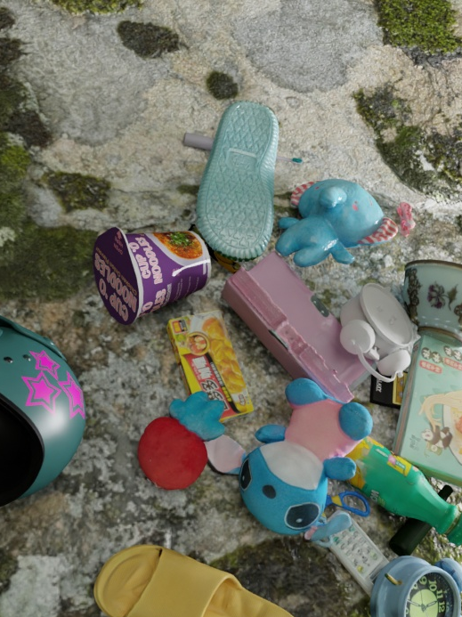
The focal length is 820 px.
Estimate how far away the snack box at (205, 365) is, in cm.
109.7
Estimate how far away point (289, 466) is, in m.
0.983
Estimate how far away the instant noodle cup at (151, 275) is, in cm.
108.1
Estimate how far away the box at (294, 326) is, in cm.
112.4
